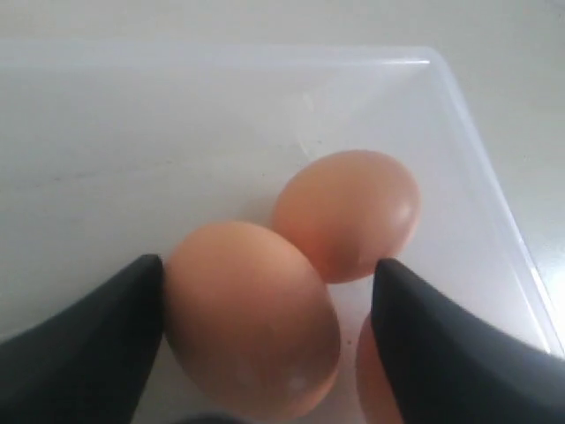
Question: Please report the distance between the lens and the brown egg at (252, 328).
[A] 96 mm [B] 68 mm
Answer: [A]

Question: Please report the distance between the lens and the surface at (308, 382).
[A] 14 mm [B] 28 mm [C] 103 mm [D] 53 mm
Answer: [C]

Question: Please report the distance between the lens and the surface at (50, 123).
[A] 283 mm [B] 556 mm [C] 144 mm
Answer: [C]

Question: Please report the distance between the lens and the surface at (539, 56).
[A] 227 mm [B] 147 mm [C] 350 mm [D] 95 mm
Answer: [C]

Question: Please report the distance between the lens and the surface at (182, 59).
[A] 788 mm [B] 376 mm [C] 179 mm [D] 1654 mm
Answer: [C]

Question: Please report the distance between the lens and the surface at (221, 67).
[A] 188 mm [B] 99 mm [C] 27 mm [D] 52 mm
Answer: [A]

